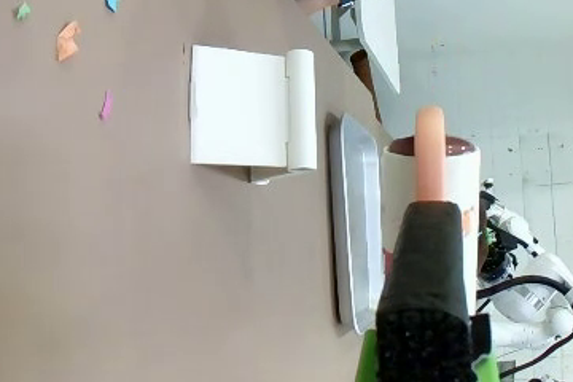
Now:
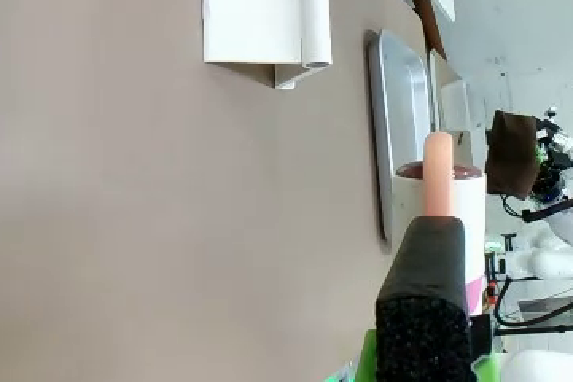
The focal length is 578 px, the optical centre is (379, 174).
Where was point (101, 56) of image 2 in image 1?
[97, 166]
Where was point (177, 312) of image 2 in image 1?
out of view
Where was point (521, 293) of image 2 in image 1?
hidden
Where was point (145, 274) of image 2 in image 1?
out of view
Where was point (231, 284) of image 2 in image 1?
out of view
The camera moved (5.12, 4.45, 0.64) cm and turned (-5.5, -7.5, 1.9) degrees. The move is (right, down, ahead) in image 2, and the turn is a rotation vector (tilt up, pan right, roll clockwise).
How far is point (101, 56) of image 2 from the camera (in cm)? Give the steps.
Match in image 1: (97, 166)
Lens distortion: too large to triangulate
Depth by eye ≈ 34.8 cm
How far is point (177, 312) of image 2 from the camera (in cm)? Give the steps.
Match in image 1: out of view, so can't triangulate
Depth by eye ≈ 40.4 cm
